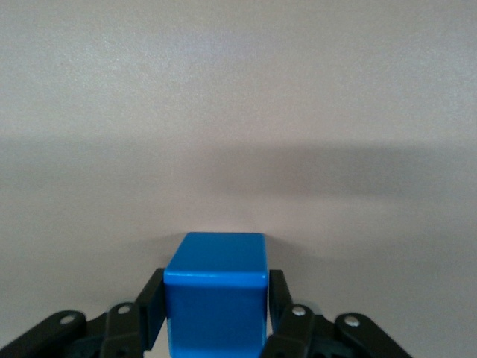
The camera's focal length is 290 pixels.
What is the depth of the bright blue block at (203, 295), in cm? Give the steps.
Real size ≈ 4.8 cm
Edges: (165, 295), (266, 295)
Size in pixels = 266 − 165 = 101 px
Depth = focal length × real size ÷ size in pixels = 290 × 4.8 ÷ 101 = 13.8 cm
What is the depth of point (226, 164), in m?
0.172
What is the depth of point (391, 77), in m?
0.158
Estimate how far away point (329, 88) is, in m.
0.160
